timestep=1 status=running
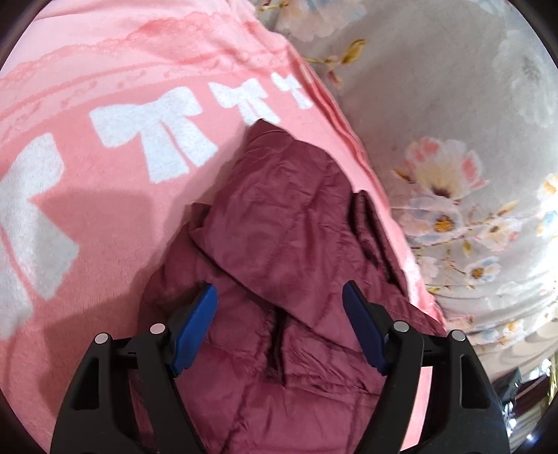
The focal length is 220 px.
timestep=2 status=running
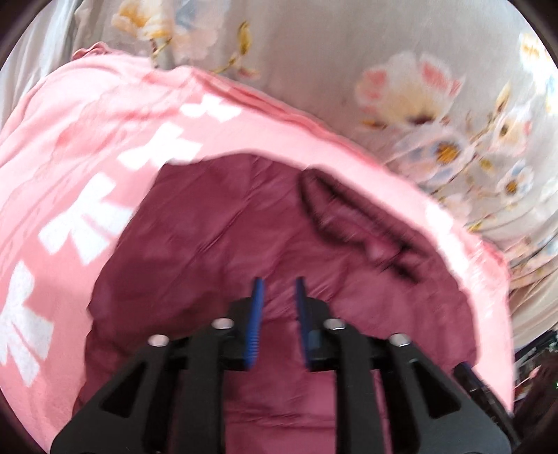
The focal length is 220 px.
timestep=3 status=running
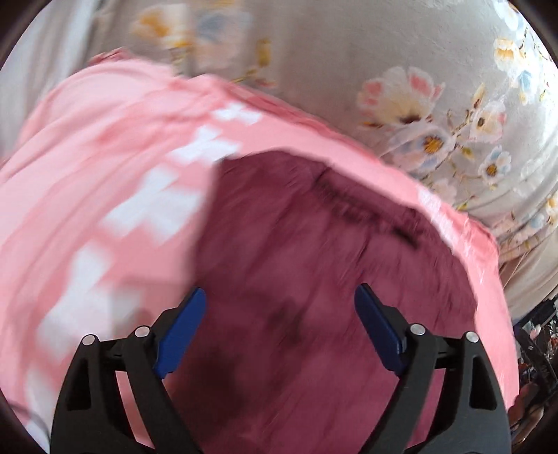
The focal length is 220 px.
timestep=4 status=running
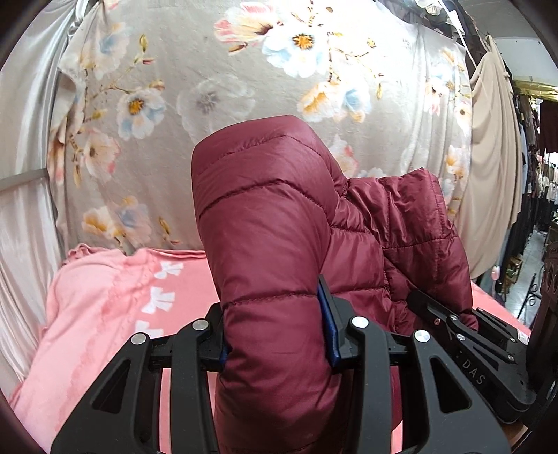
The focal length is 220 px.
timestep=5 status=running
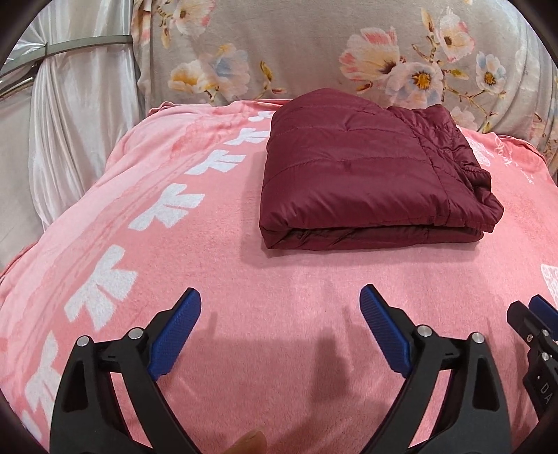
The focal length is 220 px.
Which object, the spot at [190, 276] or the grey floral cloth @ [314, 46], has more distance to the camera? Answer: the grey floral cloth @ [314, 46]
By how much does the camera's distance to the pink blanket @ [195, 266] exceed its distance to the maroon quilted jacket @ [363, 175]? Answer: 1.4in
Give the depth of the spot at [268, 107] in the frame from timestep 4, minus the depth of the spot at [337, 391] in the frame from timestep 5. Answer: 17.2in
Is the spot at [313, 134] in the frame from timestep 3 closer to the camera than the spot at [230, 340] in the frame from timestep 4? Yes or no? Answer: no
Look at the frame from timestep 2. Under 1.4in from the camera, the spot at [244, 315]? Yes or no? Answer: no
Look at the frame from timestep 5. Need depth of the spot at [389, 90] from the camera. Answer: 18.7in
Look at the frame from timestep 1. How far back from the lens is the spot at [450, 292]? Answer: 22.8in
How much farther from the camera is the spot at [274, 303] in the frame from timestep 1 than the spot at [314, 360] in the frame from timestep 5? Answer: 0.9in
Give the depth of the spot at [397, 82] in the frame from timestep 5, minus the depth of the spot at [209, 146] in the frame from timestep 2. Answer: 6.2in
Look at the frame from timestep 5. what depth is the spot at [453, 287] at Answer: 5.2in
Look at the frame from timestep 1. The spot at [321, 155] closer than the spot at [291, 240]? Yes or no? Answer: no
